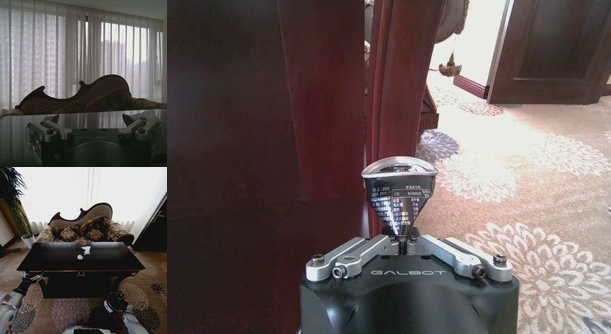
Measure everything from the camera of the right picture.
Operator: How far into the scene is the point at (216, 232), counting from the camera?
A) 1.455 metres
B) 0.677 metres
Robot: B) 0.677 metres
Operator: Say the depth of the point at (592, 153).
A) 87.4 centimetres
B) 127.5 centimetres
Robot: B) 127.5 centimetres
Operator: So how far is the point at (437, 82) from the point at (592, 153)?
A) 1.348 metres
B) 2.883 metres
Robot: A) 1.348 metres
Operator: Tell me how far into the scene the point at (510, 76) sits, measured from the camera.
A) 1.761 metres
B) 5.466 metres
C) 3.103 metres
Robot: A) 1.761 metres
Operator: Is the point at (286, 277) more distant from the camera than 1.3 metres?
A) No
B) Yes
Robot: A) No
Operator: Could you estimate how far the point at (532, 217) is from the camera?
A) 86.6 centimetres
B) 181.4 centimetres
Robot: A) 86.6 centimetres
